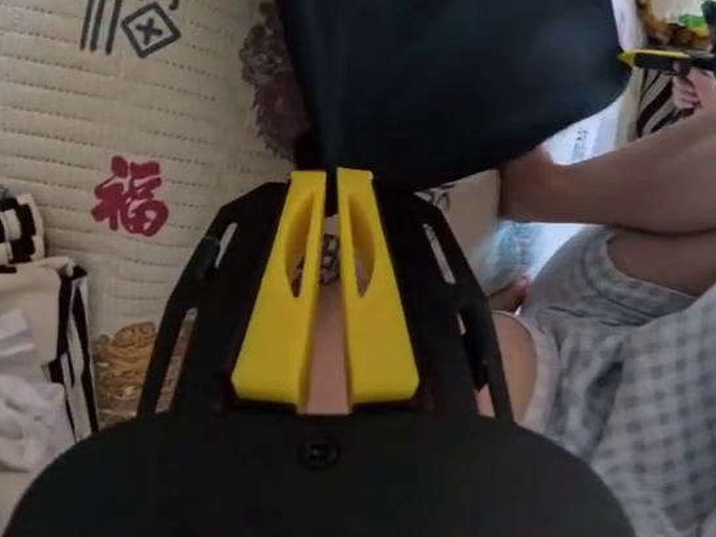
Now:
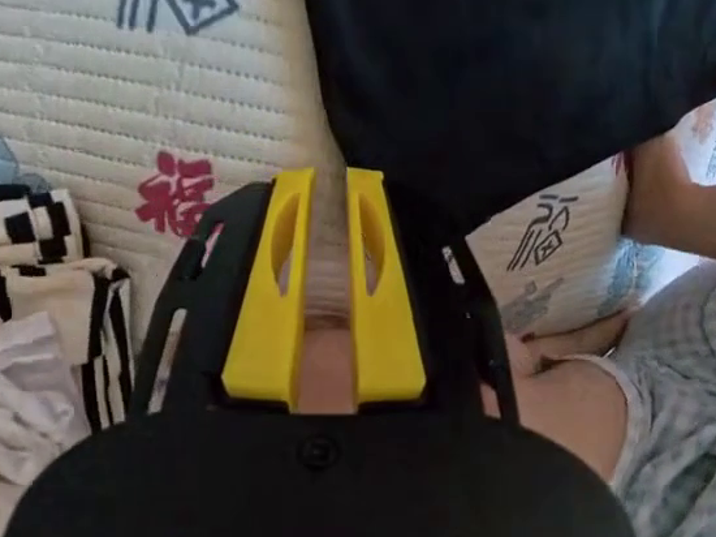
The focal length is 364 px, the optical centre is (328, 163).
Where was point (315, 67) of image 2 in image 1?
[240, 84]
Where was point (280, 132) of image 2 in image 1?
[213, 138]
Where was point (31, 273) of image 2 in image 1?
[4, 271]
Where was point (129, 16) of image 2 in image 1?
[90, 40]
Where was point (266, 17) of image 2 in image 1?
[202, 45]
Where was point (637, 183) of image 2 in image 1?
[508, 172]
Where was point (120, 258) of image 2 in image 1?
[77, 257]
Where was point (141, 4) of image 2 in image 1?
[101, 30]
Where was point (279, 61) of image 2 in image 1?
[213, 82]
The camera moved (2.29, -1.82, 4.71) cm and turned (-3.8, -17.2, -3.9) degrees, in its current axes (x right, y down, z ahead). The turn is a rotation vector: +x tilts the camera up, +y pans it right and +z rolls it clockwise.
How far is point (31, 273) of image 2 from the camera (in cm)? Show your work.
Same point in image 1: (4, 271)
Lens distortion: too large to triangulate
Depth ≈ 13.9 cm
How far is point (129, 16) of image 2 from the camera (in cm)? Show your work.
Same point in image 1: (90, 40)
Lens distortion: too large to triangulate
Depth ≈ 15.0 cm
